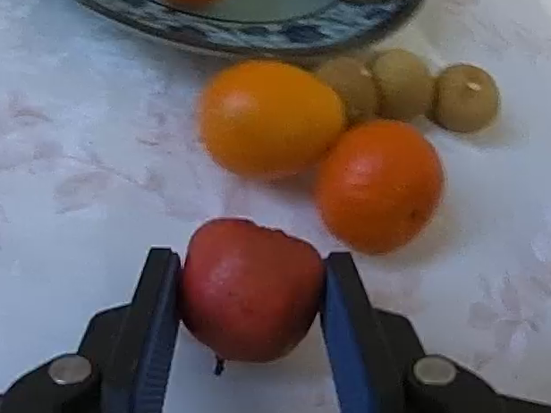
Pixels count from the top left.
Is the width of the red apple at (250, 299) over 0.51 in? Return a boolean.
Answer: true
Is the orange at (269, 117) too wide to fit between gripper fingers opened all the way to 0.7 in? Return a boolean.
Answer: true
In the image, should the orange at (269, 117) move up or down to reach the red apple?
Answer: down
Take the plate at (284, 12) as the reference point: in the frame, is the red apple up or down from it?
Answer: down
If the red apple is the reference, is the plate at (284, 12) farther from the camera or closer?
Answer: farther
